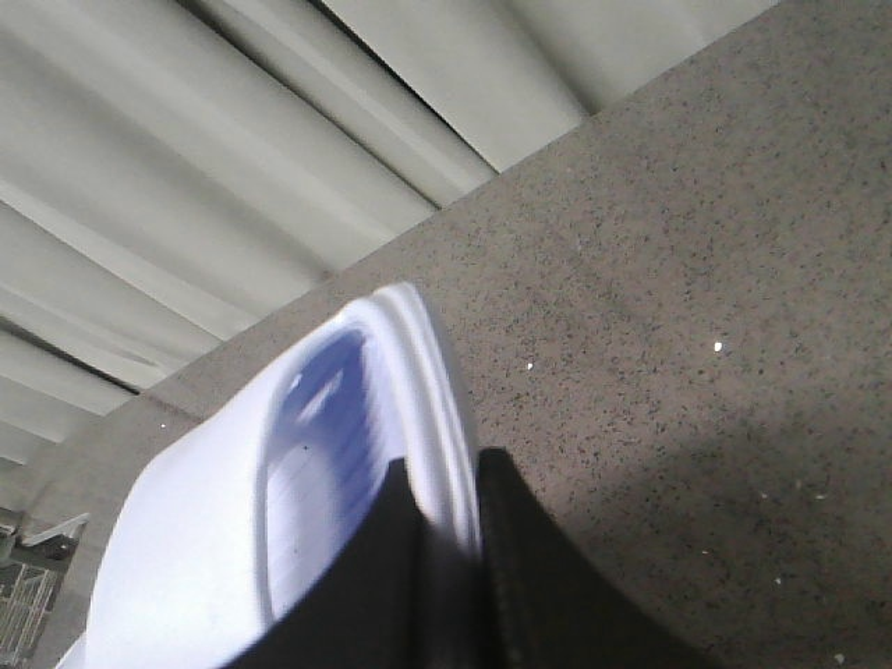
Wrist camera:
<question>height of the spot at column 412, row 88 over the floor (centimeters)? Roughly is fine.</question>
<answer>11 centimeters.</answer>
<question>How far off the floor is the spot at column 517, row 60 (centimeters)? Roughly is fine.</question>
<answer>8 centimeters.</answer>
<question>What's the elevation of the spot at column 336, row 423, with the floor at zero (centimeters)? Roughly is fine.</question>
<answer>22 centimeters.</answer>
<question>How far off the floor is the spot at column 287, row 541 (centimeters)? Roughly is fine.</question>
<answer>21 centimeters.</answer>
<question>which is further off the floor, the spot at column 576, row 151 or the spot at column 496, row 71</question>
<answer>The spot at column 496, row 71.</answer>
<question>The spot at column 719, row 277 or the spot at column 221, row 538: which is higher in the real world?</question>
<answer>The spot at column 221, row 538.</answer>
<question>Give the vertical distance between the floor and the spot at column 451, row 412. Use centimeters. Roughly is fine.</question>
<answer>24 centimeters.</answer>
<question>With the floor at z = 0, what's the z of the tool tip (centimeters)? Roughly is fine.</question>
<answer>22 centimeters.</answer>
